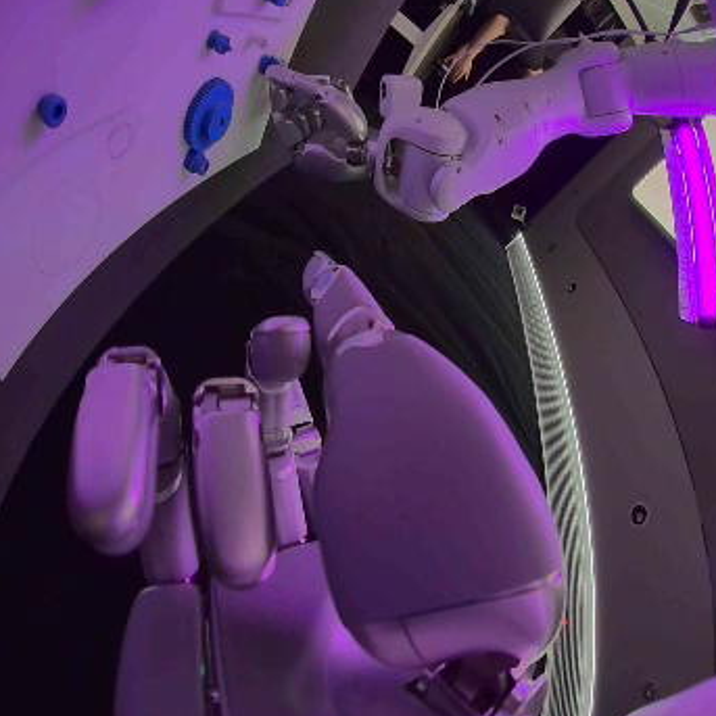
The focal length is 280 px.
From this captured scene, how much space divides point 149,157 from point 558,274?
2482 millimetres

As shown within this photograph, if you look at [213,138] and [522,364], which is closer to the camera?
[213,138]

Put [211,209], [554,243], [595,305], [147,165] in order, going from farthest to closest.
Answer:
[554,243]
[595,305]
[211,209]
[147,165]

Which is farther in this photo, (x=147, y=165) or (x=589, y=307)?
(x=589, y=307)

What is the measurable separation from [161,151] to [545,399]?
73.58 inches

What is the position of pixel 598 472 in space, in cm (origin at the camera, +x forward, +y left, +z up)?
(101.6, -115.5, -42.7)

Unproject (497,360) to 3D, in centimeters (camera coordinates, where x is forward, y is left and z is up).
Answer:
(142.5, -76.1, -0.4)

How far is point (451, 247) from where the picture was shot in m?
1.68

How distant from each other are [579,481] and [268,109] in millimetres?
1605

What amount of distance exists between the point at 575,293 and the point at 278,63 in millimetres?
2158

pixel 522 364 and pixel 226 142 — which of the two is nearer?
pixel 226 142

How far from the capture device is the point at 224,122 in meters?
0.22

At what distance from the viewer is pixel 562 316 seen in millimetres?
1667

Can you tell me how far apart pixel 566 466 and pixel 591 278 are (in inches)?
44.91

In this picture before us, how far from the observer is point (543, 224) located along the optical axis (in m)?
2.31

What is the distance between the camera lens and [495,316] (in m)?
1.65

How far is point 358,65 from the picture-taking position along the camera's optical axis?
1.674 ft

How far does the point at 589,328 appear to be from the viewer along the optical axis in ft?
4.69

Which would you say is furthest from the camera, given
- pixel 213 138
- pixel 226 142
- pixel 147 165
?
pixel 226 142

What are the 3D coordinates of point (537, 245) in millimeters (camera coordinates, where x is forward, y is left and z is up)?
(2248, -1670, 854)

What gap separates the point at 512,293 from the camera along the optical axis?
6.853 feet

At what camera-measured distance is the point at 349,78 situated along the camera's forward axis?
52.1cm

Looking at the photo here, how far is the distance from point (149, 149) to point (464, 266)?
5.722 ft
